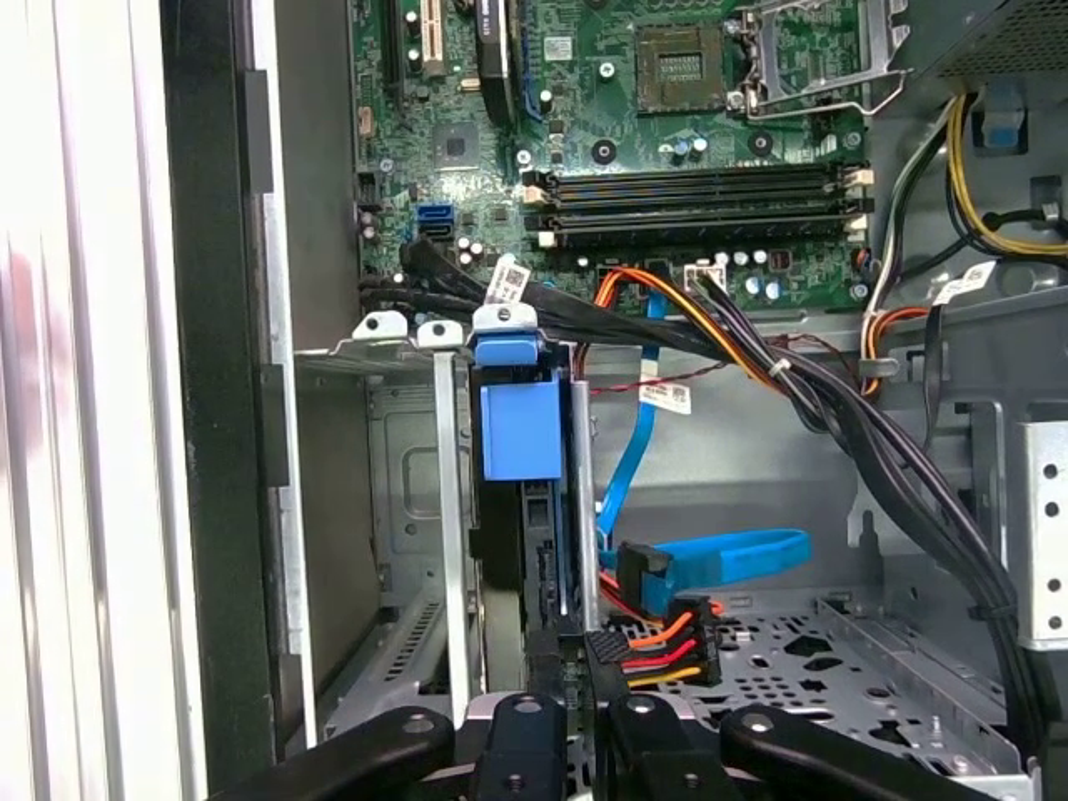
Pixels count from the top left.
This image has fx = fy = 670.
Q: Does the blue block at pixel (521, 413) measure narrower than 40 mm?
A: yes
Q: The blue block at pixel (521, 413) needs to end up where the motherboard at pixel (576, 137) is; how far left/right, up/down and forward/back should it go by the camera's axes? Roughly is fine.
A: 25 mm right, then 132 mm up, then 138 mm forward
